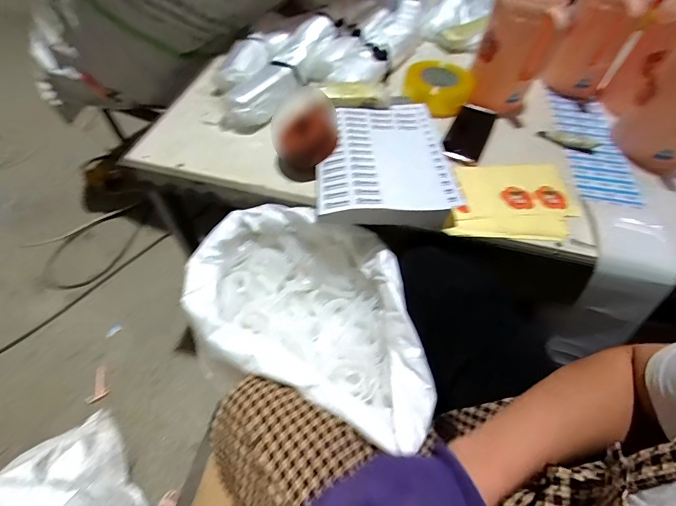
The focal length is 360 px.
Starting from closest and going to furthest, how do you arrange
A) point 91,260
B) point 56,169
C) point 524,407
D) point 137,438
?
point 524,407
point 137,438
point 91,260
point 56,169

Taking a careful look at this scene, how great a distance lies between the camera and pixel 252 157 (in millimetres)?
652

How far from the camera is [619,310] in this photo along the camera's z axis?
1.887 feet

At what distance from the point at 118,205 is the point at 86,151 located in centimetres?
31.3

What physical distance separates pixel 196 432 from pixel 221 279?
58.6 centimetres

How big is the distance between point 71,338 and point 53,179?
0.719 m

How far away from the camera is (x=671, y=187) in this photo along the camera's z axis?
25.07 inches

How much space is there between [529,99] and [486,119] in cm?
9.4

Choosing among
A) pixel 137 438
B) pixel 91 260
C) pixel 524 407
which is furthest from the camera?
pixel 91 260

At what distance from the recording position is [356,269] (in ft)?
2.042

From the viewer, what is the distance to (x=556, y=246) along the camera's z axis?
21.85 inches

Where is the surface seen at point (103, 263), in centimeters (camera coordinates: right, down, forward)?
(-80.5, 3.7, 123.7)

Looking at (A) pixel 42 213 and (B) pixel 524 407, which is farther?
(A) pixel 42 213

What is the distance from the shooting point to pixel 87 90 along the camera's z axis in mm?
1018

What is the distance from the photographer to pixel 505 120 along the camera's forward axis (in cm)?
70.7

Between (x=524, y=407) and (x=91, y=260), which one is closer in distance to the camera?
(x=524, y=407)

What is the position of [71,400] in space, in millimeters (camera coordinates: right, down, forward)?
(-701, 388, 950)

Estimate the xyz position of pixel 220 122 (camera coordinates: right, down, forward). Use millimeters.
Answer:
(-227, -252, 693)

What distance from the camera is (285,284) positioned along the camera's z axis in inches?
25.18

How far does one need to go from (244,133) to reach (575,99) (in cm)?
68.6

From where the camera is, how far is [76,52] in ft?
3.099

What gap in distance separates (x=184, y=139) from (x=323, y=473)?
23.77 inches

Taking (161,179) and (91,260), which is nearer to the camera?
(161,179)
